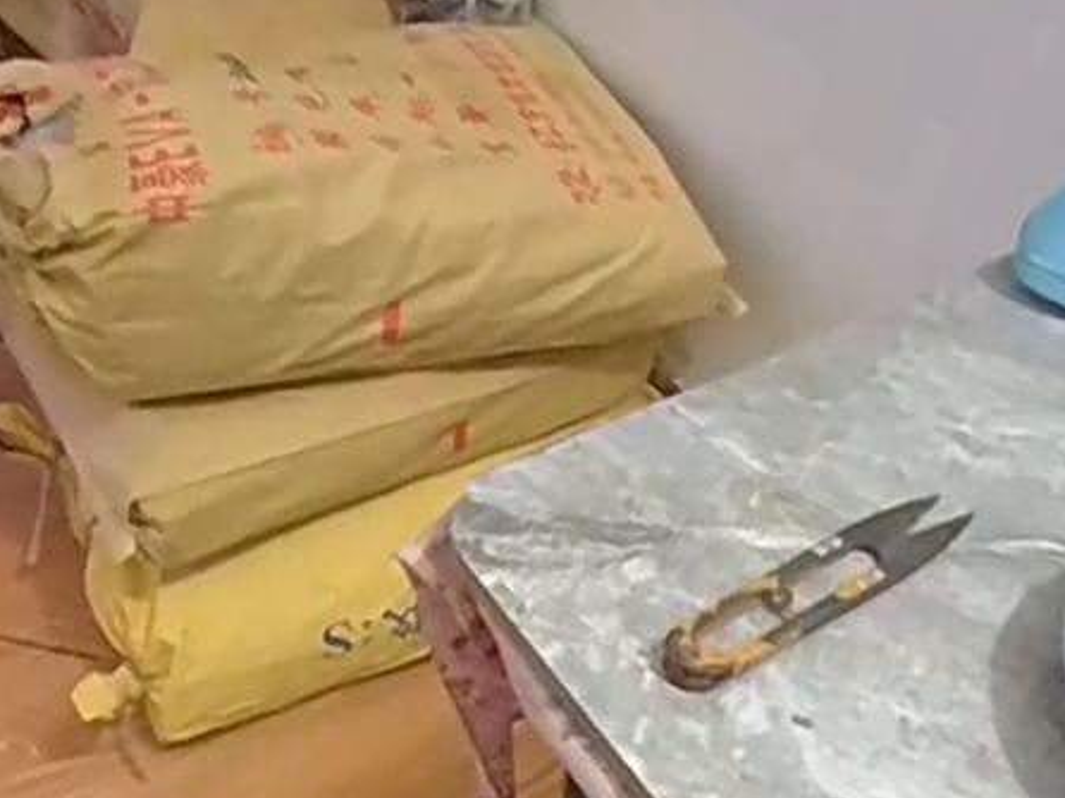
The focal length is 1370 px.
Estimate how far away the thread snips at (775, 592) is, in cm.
42.0
